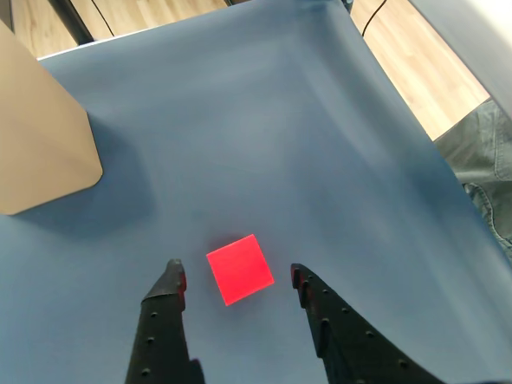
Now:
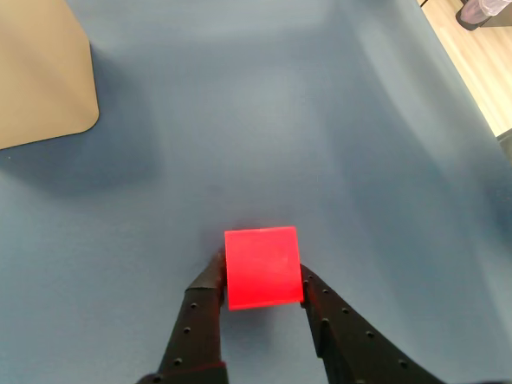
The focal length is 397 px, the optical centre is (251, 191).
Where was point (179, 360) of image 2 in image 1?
on the gripper
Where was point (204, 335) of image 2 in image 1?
on the gripper
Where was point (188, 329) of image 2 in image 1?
on the gripper
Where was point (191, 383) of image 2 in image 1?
on the gripper
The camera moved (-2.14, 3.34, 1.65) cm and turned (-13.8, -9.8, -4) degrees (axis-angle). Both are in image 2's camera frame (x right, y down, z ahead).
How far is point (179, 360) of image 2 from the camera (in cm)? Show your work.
Match in image 1: it moves with the camera, so can't triangulate
Depth by eye: about 8.6 cm
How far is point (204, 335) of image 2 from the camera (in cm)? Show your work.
Match in image 1: it moves with the camera, so can't triangulate
Depth by eye: about 9.6 cm
